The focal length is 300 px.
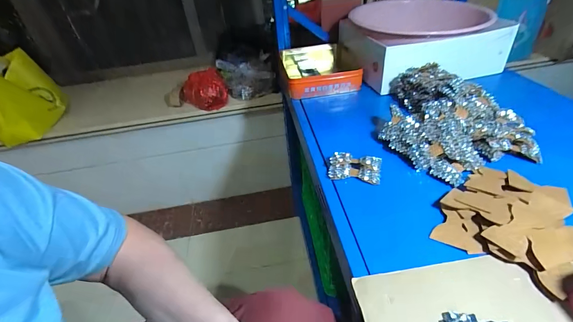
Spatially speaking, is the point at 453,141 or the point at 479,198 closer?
the point at 479,198

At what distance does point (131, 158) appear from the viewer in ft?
4.31

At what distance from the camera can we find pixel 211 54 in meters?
1.58

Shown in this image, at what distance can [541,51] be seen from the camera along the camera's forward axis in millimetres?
1266

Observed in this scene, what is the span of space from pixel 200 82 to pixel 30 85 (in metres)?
0.68

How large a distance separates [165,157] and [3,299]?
1.21 m

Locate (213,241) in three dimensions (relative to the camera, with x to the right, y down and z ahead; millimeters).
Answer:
(-317, 349, 1282)

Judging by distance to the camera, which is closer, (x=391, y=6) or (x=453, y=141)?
(x=453, y=141)

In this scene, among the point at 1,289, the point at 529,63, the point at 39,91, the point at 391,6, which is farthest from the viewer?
the point at 529,63

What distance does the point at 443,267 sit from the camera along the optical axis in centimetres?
37.7

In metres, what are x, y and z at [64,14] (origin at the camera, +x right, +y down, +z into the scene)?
(-1.100, -0.729, 1.463)

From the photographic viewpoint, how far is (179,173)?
1.39m

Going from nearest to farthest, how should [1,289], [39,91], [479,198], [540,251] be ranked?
1. [1,289]
2. [540,251]
3. [479,198]
4. [39,91]

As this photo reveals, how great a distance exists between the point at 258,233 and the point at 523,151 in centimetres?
99.1

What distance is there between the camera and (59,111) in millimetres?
1154

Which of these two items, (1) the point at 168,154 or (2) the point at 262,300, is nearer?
(2) the point at 262,300

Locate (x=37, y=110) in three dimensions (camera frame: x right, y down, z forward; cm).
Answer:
(-93.1, -18.9, 110.4)

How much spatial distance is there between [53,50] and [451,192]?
1.86 meters

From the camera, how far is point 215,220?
1383 millimetres

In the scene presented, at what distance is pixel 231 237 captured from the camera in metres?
1.28

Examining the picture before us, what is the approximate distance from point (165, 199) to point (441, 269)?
4.288 ft

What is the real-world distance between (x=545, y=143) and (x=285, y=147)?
91.8 cm

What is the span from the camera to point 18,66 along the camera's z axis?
3.745 ft
